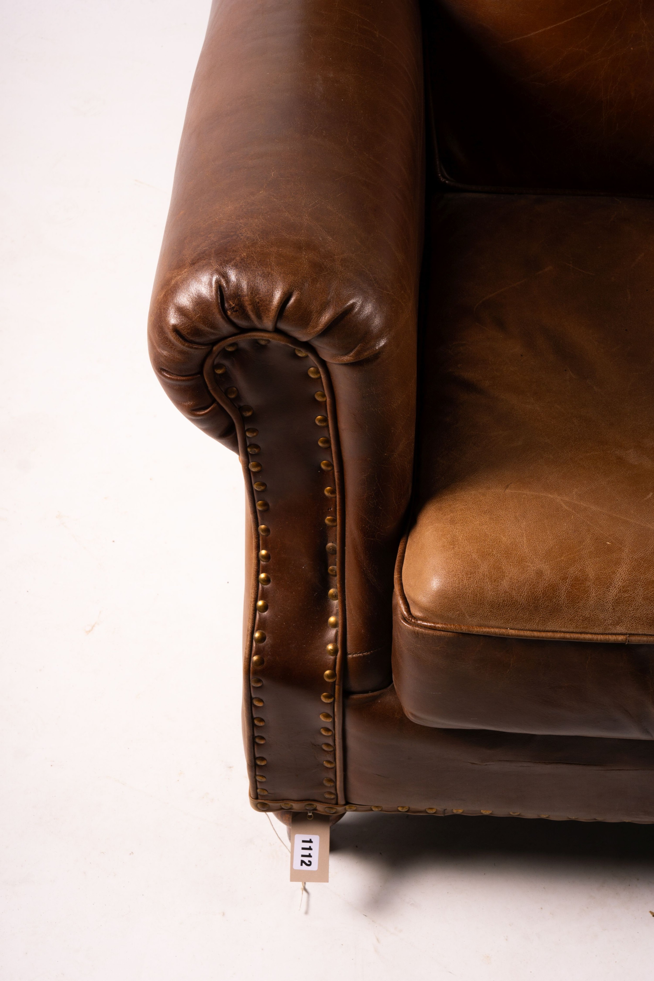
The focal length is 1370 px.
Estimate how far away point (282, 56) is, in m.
1.242
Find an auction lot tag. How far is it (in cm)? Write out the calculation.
Pixel: (310, 849)
Edge pixels: (309, 881), (310, 817)
Span in pixels = √((310 − 309)² + (881 − 817)²) = 64 px
Real span ≈ 6.5 cm
Depth = focal length × real span / span in pixels = 1370 × 6.5 / 64 = 139.1 cm
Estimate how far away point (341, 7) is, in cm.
130.6
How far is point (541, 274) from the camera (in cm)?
141.3
